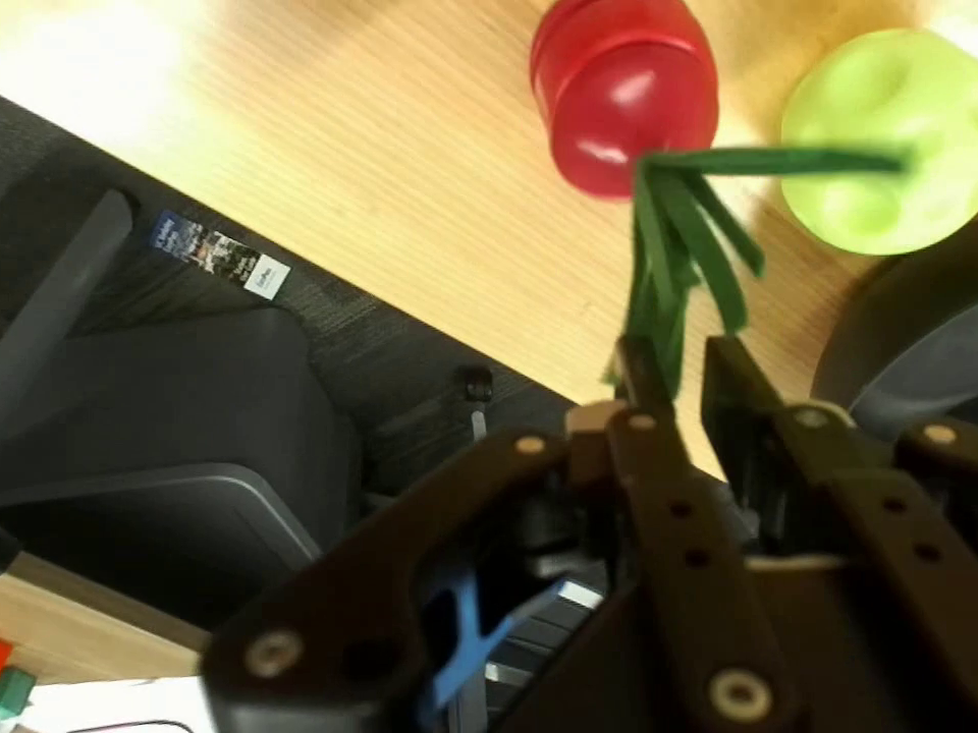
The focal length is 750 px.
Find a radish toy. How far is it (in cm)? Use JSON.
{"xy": [631, 111], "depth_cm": 18.9}
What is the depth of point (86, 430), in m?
1.13
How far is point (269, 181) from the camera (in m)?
0.25
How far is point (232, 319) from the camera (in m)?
1.30
